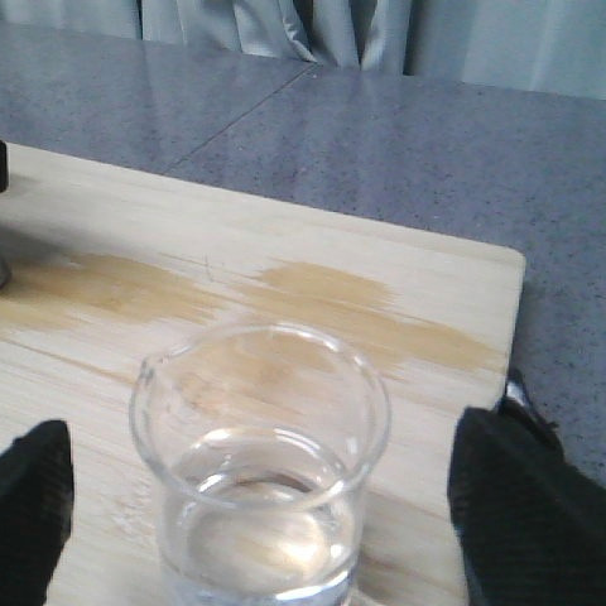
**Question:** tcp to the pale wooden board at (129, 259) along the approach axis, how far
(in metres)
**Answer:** 0.157 metres

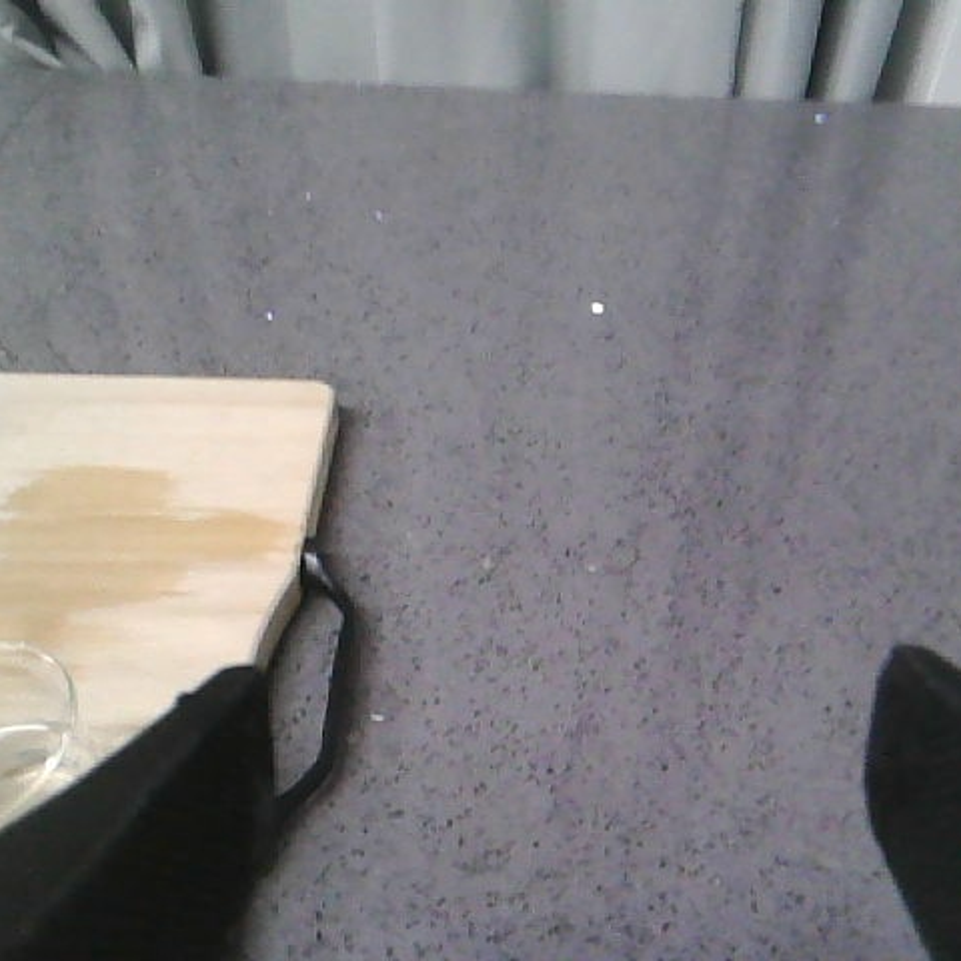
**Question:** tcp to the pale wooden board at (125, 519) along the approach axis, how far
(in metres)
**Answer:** 0.212 metres

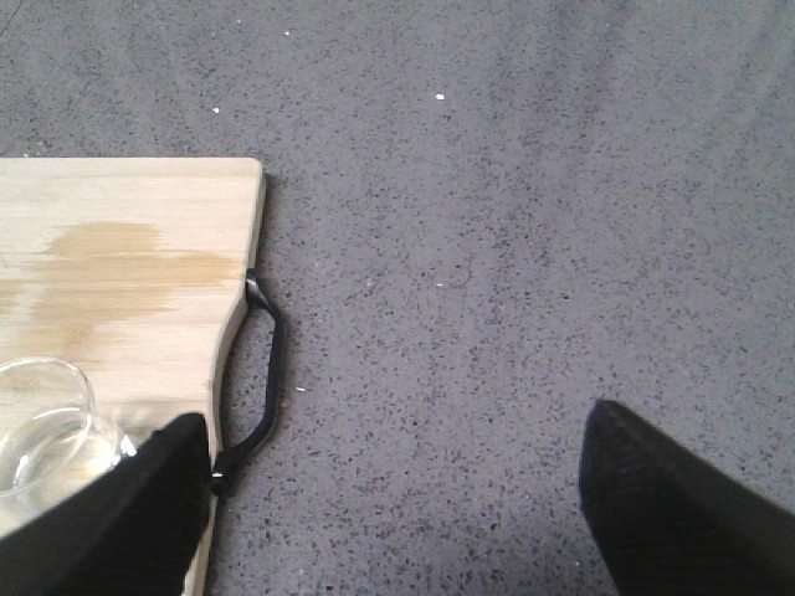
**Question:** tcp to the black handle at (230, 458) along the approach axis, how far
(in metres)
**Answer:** 0.117 metres

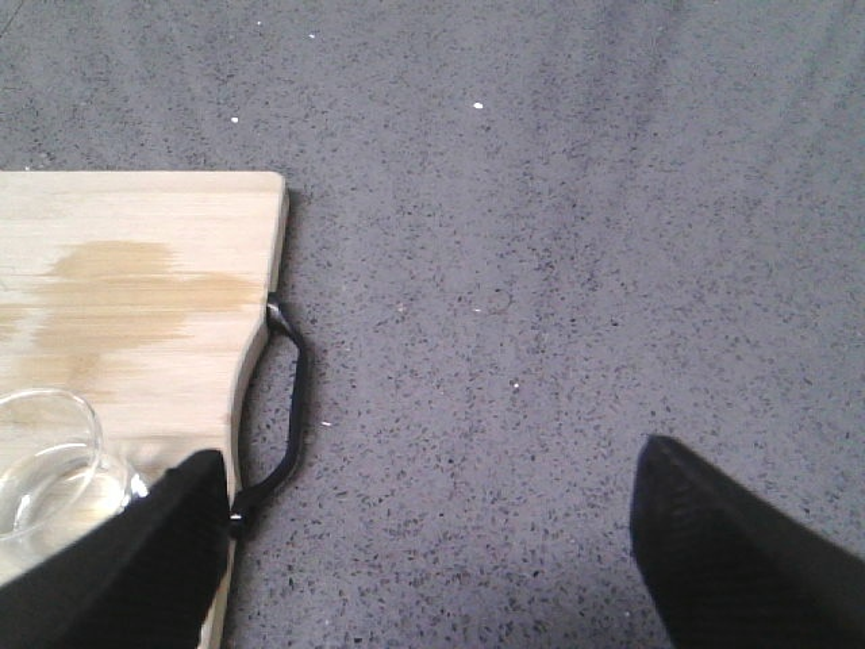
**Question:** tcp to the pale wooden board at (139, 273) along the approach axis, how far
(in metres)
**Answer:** 0.205 metres

